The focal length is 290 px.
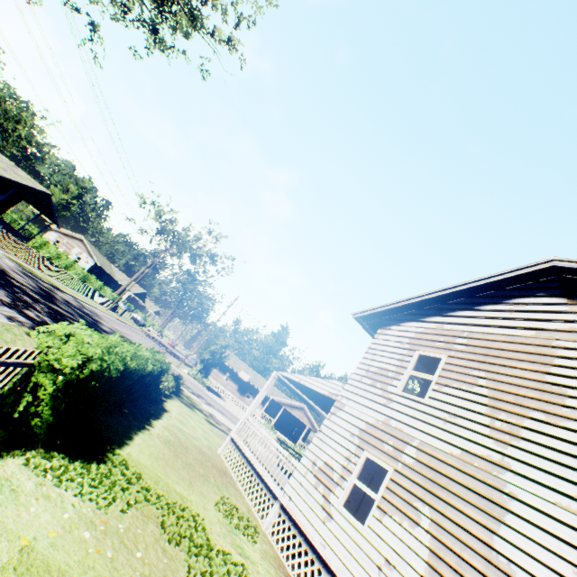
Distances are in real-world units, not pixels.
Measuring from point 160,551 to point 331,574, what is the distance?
170 inches

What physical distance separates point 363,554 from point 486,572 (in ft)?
8.18

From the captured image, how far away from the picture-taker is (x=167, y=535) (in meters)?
5.25

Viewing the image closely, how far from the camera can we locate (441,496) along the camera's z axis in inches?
246

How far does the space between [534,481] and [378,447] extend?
3452mm

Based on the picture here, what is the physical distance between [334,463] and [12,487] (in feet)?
24.3

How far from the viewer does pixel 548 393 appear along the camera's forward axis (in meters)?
6.21

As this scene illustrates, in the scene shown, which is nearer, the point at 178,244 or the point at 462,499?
the point at 462,499

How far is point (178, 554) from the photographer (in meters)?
5.02

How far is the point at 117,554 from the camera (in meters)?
4.10

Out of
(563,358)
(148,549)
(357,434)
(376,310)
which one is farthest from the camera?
(376,310)

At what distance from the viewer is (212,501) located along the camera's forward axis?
7941 millimetres

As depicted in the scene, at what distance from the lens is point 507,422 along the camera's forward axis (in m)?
6.36

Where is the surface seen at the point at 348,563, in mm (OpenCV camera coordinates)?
(1365, 6248, 6566)

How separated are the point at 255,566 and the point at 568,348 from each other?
8605 millimetres

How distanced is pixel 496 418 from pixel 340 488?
439 cm

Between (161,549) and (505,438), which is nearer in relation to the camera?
(161,549)

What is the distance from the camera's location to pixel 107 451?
6.38m

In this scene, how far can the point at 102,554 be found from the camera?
3.93 m

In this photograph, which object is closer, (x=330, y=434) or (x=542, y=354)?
(x=542, y=354)

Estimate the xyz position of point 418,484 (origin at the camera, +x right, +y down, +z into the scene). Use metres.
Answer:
(3.03, 4.55, 6.70)

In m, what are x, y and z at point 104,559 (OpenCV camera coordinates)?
(-2.48, 3.64, 3.88)

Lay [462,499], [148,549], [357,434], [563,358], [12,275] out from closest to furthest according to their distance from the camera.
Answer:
1. [148,549]
2. [462,499]
3. [563,358]
4. [357,434]
5. [12,275]
